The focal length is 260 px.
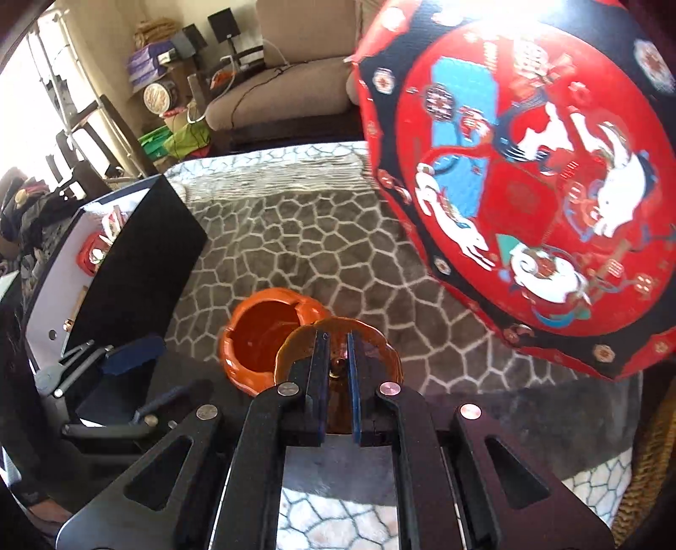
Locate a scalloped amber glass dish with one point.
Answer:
(338,347)

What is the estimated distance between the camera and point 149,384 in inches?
8.63

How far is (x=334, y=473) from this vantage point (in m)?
0.155

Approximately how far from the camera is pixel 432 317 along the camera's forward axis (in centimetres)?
21.1

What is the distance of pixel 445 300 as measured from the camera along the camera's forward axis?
0.711ft

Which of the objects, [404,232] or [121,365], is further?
[404,232]

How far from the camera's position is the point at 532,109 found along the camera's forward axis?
0.066 m

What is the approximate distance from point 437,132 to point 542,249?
0.276ft

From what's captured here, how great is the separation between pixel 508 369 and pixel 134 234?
367 millimetres

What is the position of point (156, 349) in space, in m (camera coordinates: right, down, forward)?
(-0.143, 0.060, 0.165)

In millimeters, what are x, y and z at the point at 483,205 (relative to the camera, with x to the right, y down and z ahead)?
(82, -38, 126)

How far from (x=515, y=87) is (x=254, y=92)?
997mm

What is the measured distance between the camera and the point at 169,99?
42.20 inches

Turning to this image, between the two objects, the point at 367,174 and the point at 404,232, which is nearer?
the point at 404,232

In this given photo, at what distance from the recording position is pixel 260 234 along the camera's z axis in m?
0.308

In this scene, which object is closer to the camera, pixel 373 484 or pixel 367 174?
pixel 373 484

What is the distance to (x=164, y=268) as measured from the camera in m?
0.251

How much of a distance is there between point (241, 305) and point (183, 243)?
160 millimetres
